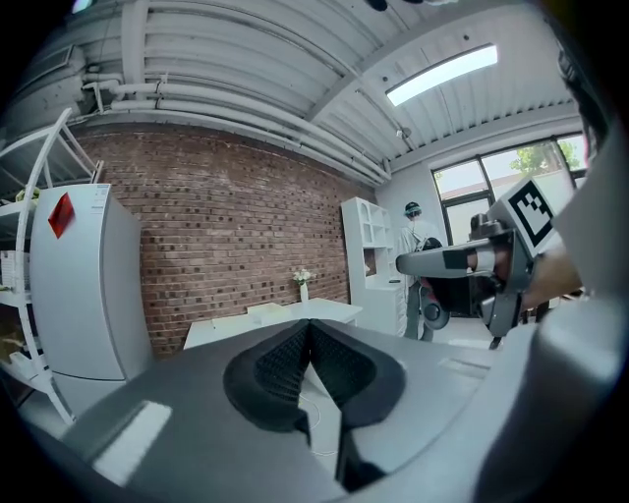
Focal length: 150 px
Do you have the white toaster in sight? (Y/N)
N.
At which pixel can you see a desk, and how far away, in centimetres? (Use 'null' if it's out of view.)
(229, 327), 84.4 cm
